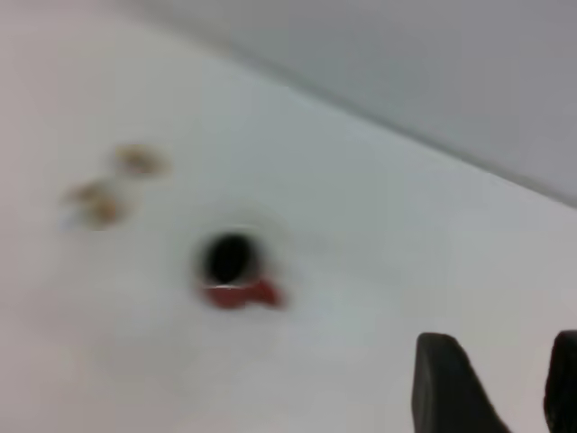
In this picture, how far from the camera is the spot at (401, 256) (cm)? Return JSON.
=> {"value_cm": 72.4}
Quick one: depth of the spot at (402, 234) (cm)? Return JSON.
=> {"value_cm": 73.7}
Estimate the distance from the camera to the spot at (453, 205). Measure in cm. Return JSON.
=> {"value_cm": 75.6}
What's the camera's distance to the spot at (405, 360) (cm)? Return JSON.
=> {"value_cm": 67.1}
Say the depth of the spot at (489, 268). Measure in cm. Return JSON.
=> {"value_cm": 72.0}
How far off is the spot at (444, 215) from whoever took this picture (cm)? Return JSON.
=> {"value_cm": 74.9}
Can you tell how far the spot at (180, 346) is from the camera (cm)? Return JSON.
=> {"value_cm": 67.2}
